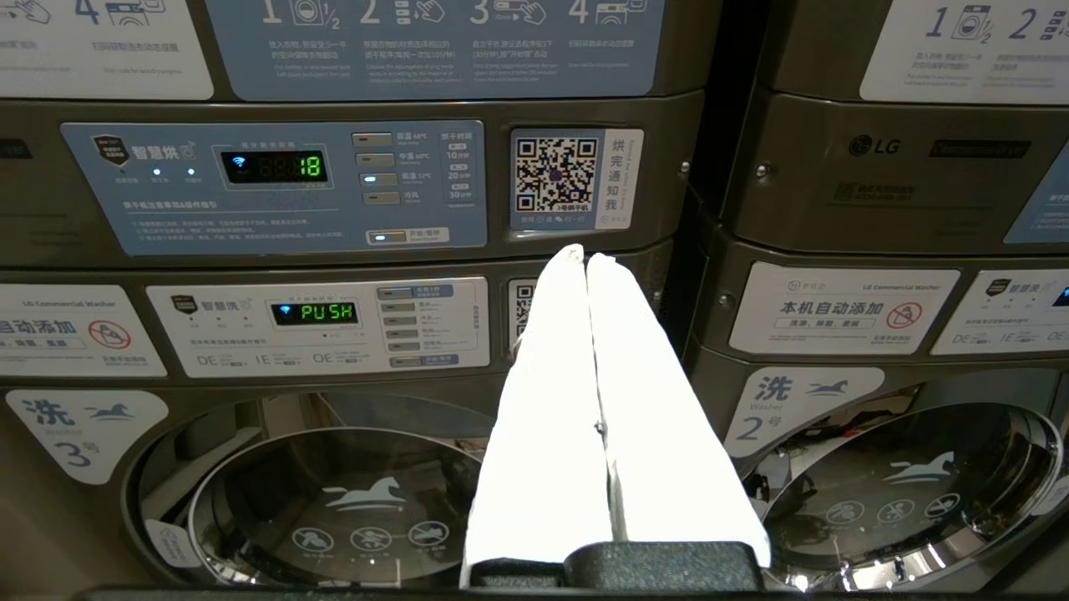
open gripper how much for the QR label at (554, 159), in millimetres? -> 61mm
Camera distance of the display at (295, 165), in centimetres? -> 38.3cm
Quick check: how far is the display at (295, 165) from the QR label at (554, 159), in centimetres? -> 18.5cm
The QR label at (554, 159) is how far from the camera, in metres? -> 0.409m
